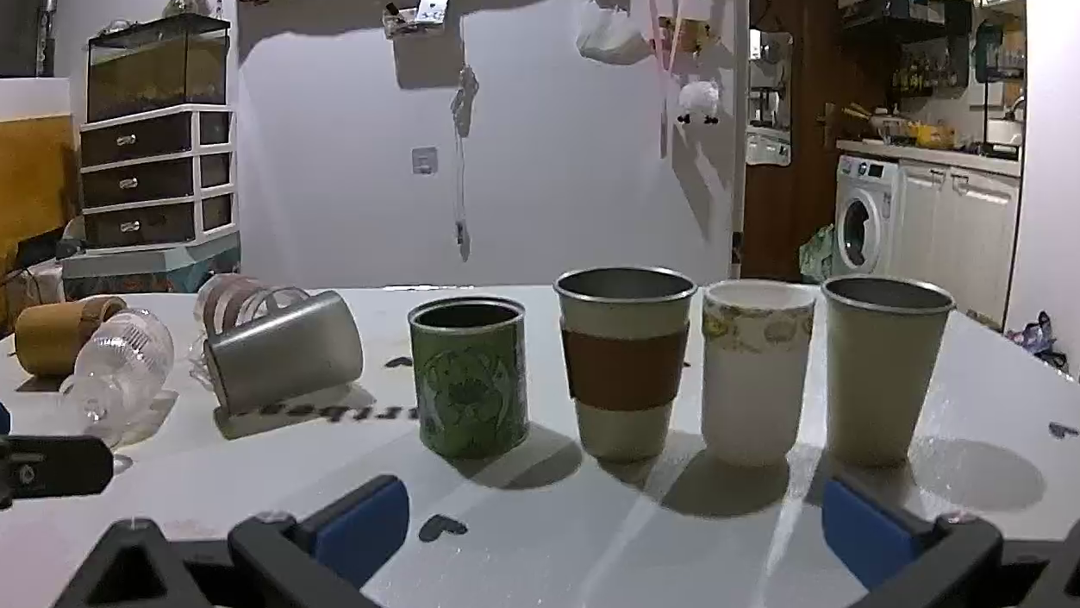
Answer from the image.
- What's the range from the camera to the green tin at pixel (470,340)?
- 14.0 in.
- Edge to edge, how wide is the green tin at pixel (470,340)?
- 2.6 in.
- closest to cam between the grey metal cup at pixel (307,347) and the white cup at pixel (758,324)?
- The white cup.
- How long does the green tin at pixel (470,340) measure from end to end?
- 4.1 in.
